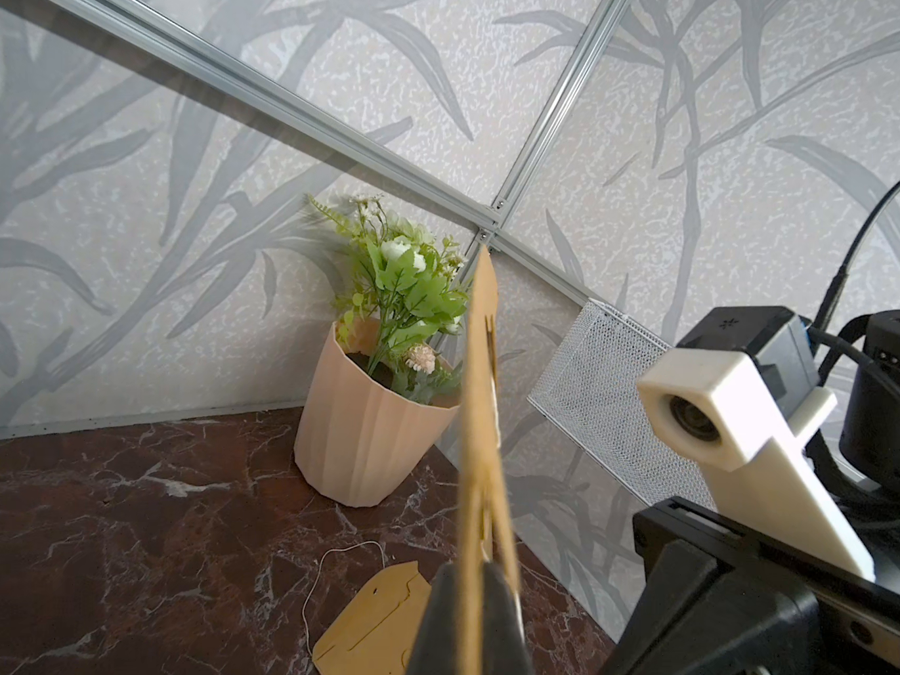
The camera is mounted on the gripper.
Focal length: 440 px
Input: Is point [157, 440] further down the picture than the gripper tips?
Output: nope
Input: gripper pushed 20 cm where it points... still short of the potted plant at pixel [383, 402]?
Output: yep
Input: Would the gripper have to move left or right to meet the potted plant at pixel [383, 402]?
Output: left
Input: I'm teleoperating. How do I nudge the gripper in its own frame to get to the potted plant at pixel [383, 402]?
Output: 10.0 cm to the left, 20.6 cm down and 36.1 cm forward
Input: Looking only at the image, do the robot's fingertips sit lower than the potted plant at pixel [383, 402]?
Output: yep
